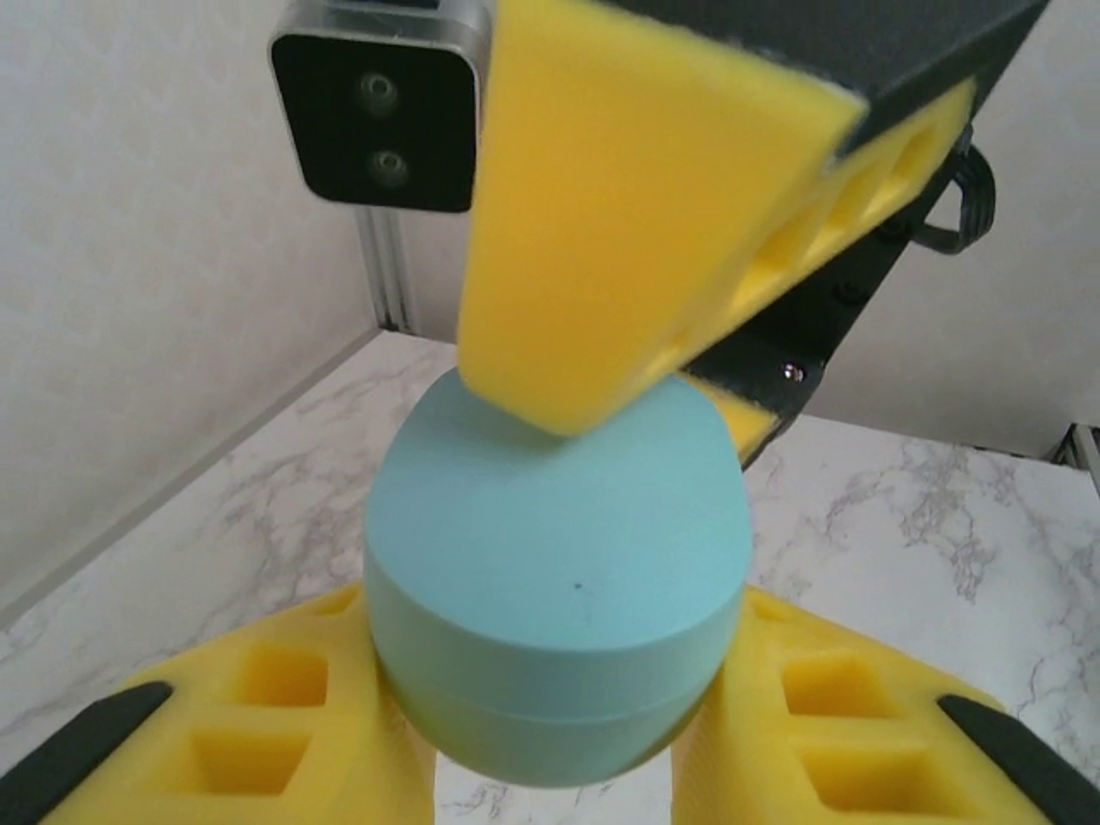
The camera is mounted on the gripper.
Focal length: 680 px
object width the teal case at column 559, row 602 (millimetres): 35
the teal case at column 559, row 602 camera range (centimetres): 5.6
